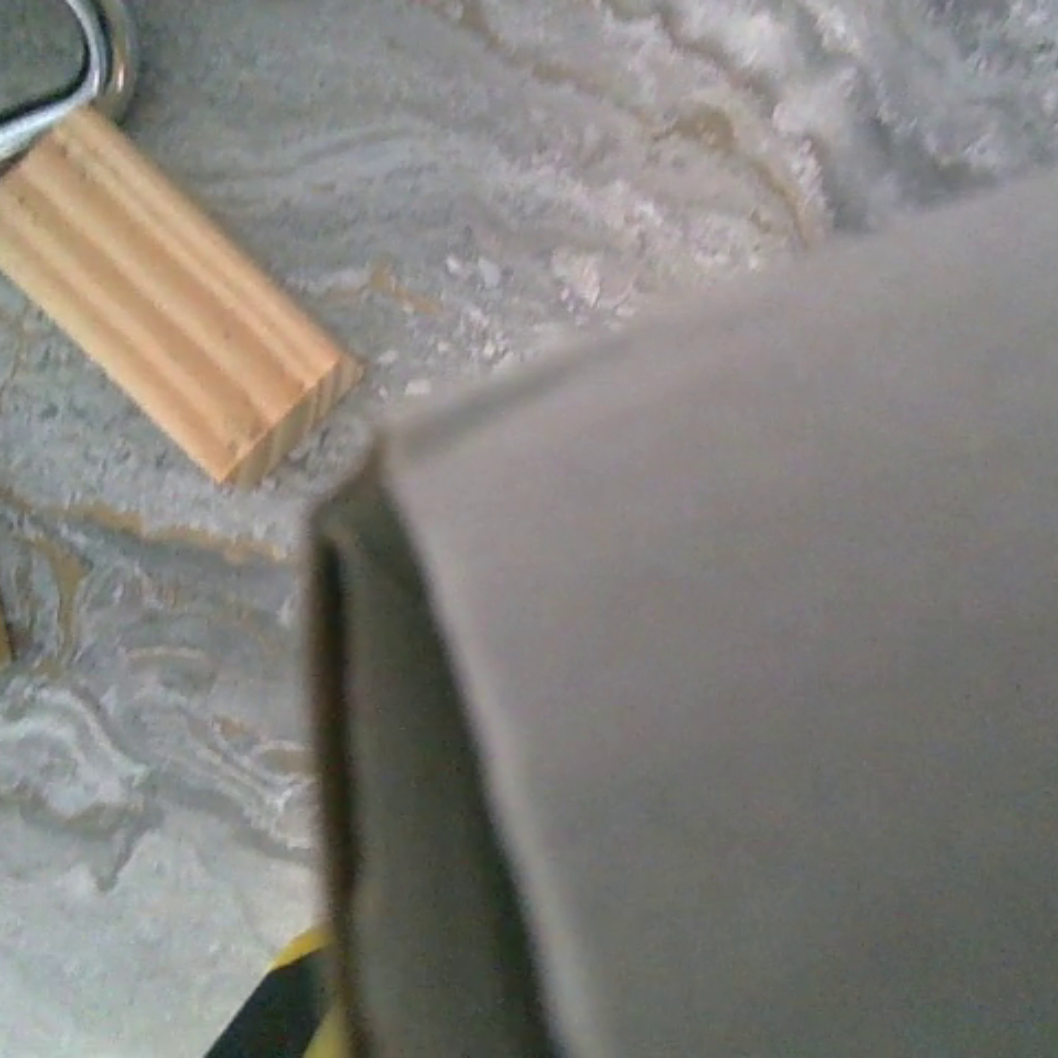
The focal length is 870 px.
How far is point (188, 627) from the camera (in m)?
0.153
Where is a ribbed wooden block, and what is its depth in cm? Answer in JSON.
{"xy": [159, 296], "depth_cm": 13.8}
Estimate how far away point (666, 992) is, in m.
0.057
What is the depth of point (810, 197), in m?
0.152
